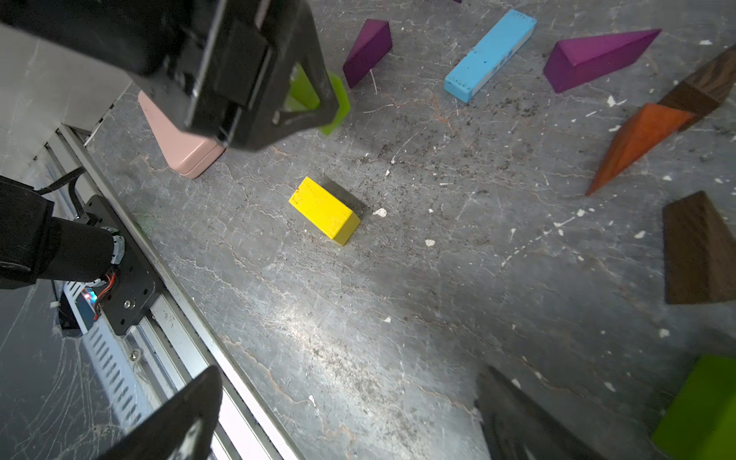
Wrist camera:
How far from point (557, 181) is point (61, 238), in metres? Leave out the unit.
0.473
Find the distance between point (557, 181) and the camera. Measure in metres. Leave out the unit.
0.209
depth of point (182, 110)
Measure in metres. Leave out the unit.
0.098
